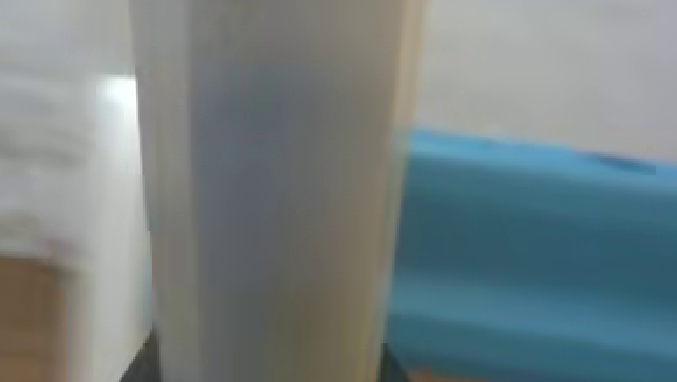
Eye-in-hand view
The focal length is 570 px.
Input: Determine whether the spot at pixel [571, 121] or the spot at pixel [511, 272] is closer to the camera.
Output: spot at pixel [511, 272]
Input: What's the distance from my viewpoint to the spot at pixel [48, 330], in millimetres?
Output: 435
Input: Tell me if the spot at pixel [411, 246] is farther away than the spot at pixel [476, 51].
Output: no
Input: From the camera, how far is the spot at pixel [606, 30], in millimetres?
Output: 453
Input: Work out how far the spot at pixel [578, 58] is from the camera's viewpoint. Answer in millimetres.
Output: 460
